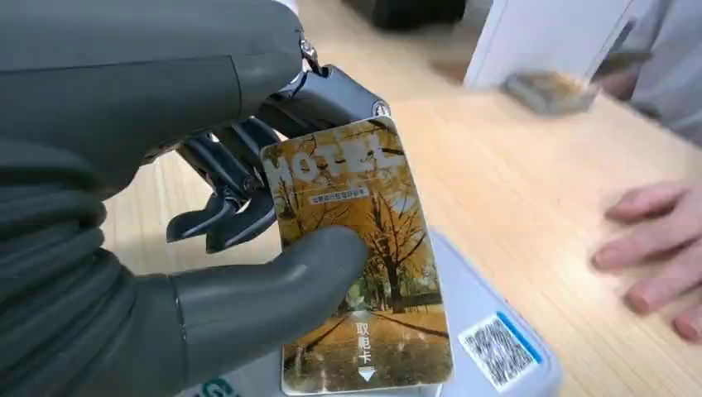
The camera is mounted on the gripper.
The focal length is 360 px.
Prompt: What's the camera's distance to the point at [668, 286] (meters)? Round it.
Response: roughly 0.20m

